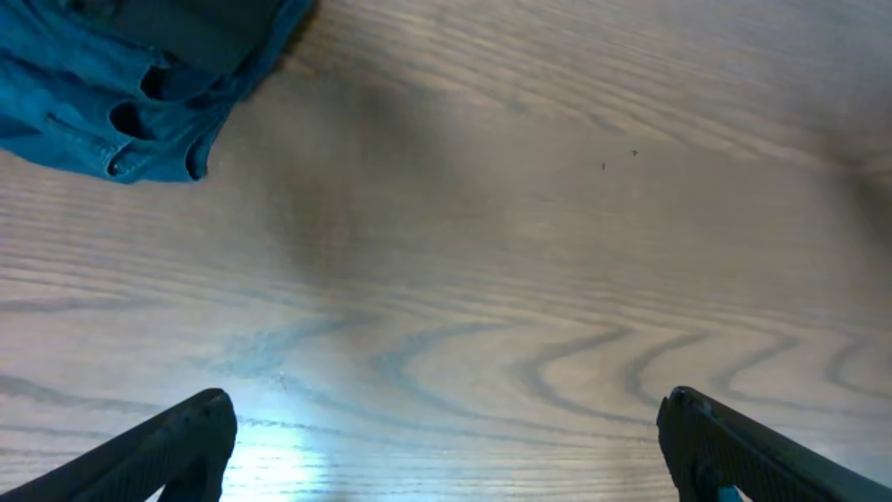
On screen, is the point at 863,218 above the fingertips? Yes.
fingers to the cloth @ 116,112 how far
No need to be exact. It's 29 cm.
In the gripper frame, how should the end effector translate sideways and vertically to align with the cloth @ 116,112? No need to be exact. The gripper should go 20 cm to the left and 3 cm up.
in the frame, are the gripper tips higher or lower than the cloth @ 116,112 In the frame, the gripper tips appear lower than the cloth @ 116,112.
